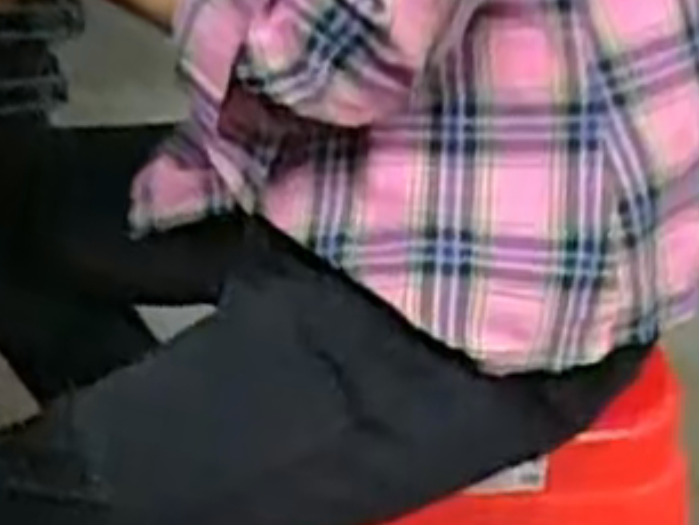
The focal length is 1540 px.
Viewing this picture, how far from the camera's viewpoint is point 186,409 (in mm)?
895

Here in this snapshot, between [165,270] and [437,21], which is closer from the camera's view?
[437,21]

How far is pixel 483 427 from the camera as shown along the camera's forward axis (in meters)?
0.925

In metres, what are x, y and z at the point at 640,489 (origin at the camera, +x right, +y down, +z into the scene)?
(0.204, 0.160, 1.099)

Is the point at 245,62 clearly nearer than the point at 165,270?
Yes

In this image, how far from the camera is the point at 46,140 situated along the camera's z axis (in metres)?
1.135

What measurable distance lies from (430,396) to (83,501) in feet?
0.697

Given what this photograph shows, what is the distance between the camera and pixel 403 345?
896mm

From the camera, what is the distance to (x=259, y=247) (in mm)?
1119

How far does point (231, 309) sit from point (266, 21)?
169 mm

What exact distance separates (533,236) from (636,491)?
0.850 feet

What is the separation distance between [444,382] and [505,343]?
0.141 feet

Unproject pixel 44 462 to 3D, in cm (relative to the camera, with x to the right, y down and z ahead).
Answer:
(-17.9, 11.7, 89.2)

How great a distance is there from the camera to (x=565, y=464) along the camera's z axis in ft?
3.519

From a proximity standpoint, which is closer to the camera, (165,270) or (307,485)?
(307,485)

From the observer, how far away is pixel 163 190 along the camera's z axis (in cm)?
113.2

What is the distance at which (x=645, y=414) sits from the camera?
1.063 metres

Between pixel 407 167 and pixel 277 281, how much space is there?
0.108m

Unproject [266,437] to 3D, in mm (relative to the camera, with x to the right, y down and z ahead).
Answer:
(-48, 101, 886)

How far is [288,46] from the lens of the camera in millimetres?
879

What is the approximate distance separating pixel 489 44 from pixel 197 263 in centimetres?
32.9

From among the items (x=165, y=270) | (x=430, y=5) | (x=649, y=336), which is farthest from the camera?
(x=165, y=270)

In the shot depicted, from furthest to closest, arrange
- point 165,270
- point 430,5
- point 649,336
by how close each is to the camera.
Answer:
point 165,270
point 649,336
point 430,5
